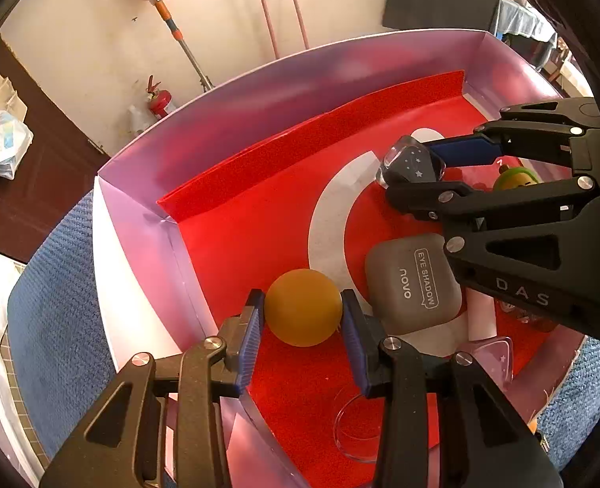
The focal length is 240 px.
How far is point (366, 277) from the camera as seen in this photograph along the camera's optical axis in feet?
0.386

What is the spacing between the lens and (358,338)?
82 millimetres

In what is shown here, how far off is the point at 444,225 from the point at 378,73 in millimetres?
109

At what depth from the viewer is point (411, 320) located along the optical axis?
0.348ft

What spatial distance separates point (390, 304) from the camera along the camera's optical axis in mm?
108

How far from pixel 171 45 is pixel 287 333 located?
1.210 meters

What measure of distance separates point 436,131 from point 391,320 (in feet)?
0.455

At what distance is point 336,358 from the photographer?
4.68 inches

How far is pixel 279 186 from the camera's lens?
148mm

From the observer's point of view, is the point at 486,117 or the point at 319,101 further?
the point at 486,117

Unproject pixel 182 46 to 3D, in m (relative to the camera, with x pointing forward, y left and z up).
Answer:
(0.634, 0.460, 0.763)

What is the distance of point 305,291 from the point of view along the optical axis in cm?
10.9

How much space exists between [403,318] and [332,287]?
3.8 centimetres

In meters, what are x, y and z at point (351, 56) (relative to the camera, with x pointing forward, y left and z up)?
(0.106, -0.029, 0.105)

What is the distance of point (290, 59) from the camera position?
0.096 metres

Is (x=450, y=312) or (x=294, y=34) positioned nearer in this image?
(x=450, y=312)

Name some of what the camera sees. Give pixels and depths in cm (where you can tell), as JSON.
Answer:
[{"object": "clear round lid", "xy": [354, 429]}, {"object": "orange egg-shaped ball", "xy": [303, 307], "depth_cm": 10.5}, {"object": "white ring", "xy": [327, 229]}]

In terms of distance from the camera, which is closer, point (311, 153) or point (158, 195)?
point (158, 195)
